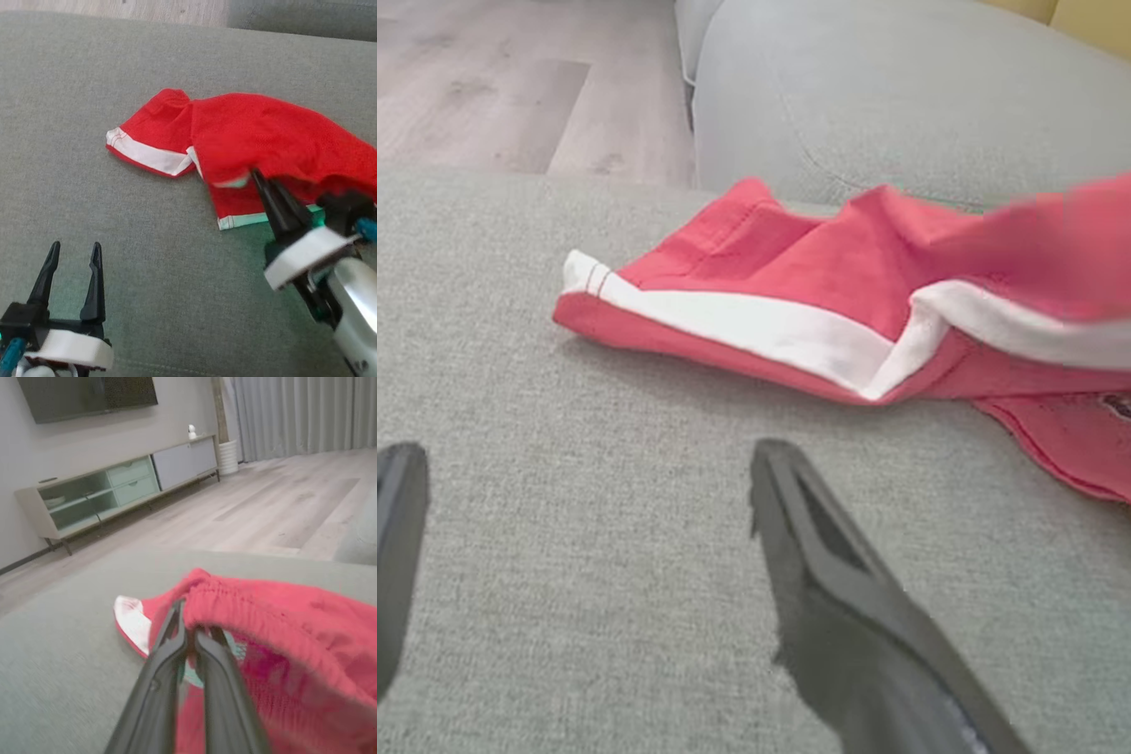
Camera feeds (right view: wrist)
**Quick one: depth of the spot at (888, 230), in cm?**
29.8 centimetres, roughly.

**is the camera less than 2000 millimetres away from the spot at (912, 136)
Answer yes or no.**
Yes.

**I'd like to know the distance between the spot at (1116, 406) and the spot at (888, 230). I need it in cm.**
It's about 9.2 centimetres.

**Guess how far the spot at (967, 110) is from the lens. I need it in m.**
About 0.745 metres from the camera.

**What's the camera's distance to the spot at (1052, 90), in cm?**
About 84.4 centimetres from the camera.

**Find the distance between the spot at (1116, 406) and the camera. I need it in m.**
About 0.281 metres.

